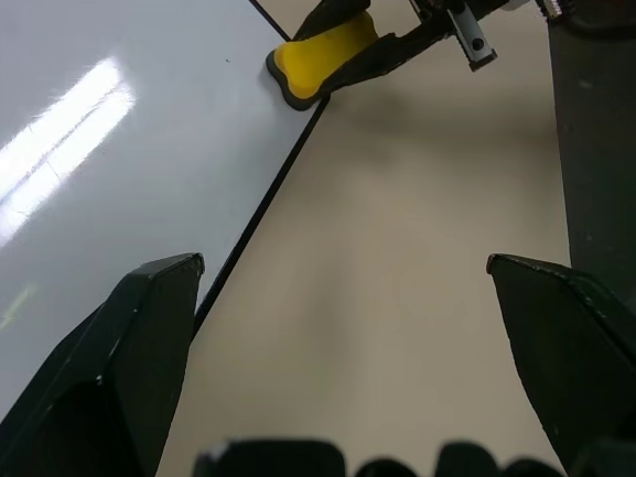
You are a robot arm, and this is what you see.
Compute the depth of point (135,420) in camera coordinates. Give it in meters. 0.064 m
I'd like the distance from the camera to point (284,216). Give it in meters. 0.225 m
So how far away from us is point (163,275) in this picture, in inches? 3.1 in
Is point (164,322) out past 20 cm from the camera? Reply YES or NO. NO
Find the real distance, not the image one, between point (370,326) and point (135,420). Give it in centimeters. 14.8 cm
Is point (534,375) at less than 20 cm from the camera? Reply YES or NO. YES
